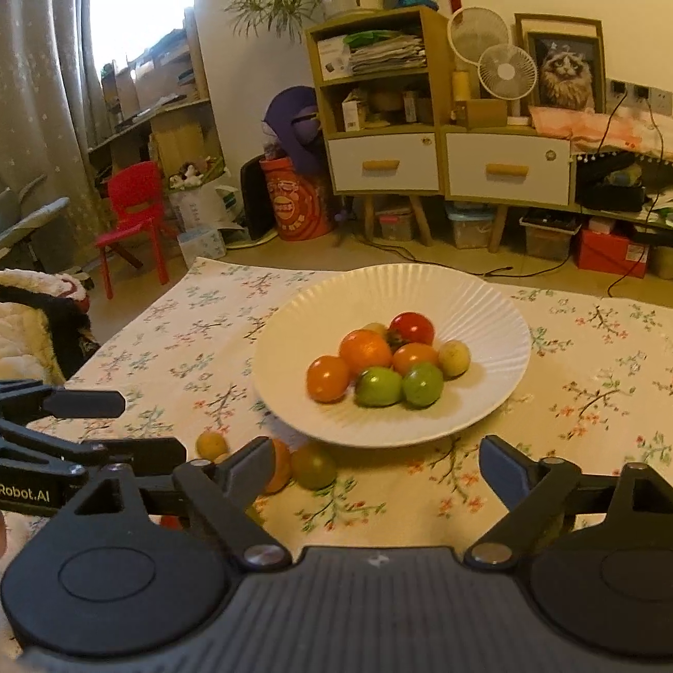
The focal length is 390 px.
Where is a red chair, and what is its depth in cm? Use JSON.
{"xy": [134, 218], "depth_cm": 133.5}
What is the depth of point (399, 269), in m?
0.359
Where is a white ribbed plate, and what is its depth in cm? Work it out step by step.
Position in the image: (489, 321)
Endpoints: (252, 377), (530, 335)
Apparent size = sqrt((530 - 252)^2 + (377 - 335)^2) = 281 px
Real size ≈ 20.1 cm
Depth = focal length * real size / apparent size = 390 * 20.1 / 281 = 27.9 cm
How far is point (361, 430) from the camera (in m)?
0.228
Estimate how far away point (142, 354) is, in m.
0.387
